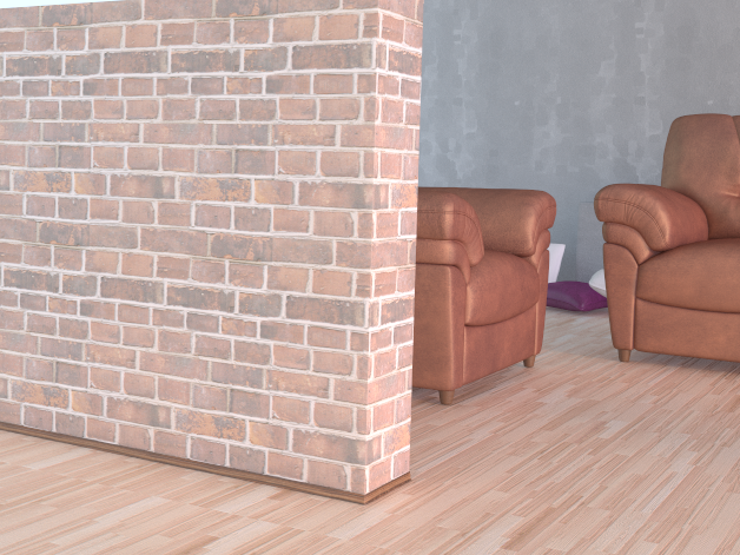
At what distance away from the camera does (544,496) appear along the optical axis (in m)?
2.25

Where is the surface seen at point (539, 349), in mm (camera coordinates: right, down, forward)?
(593, 251, 3676)

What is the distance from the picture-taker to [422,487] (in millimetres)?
2291

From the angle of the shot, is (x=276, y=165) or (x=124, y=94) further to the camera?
(x=124, y=94)

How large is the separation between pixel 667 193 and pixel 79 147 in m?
2.40

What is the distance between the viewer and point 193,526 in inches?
79.3

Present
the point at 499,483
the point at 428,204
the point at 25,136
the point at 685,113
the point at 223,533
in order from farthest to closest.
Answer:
the point at 685,113, the point at 428,204, the point at 25,136, the point at 499,483, the point at 223,533

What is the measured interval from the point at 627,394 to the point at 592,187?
8.17ft

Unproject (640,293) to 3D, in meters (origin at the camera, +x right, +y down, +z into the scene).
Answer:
(0.98, 0.06, 3.76)

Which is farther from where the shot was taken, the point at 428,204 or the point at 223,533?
the point at 428,204

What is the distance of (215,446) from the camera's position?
2.35 metres

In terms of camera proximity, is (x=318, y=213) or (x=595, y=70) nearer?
(x=318, y=213)

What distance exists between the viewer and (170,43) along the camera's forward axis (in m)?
2.33

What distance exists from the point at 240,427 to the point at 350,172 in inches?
24.4

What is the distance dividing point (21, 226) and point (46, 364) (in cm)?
35

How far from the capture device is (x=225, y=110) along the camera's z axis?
7.43ft

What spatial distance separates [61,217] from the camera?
253cm

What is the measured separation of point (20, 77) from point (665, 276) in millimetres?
2278

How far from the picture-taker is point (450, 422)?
2.87m

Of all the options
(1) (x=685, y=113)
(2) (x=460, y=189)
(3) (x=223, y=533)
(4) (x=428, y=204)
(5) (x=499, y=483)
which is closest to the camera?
(3) (x=223, y=533)

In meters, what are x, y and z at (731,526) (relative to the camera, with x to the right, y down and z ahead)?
(0.72, 0.49, 2.09)

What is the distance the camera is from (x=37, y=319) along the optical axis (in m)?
2.59

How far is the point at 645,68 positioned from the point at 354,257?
3749 mm
